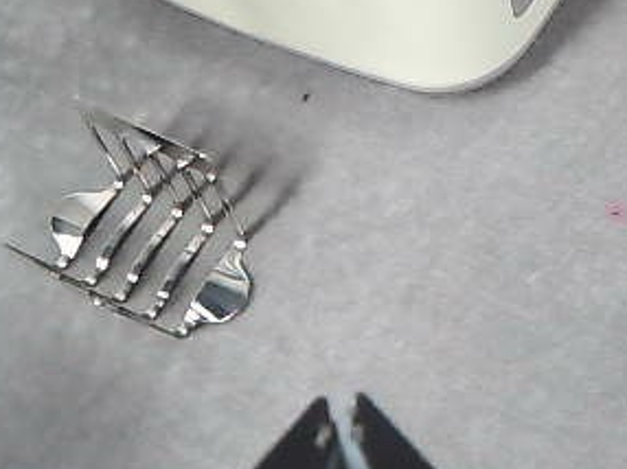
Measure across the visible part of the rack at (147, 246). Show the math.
Actual span ≈ 8.6 cm
Edges: (113, 309), (186, 145)
Span in pixels = √((186 - 113)² + (309 - 145)²) = 180 px
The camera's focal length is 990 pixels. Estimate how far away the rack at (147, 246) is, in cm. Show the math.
Depth = focal length · actual span / span in pixels = 990 · 8.6 / 180 = 47.3 cm
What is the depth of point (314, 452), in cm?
11.0
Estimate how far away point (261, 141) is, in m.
0.473
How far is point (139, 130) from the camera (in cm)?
48.9
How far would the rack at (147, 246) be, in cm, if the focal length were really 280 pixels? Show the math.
Depth = focal length · actual span / span in pixels = 280 · 8.6 / 180 = 13.4 cm
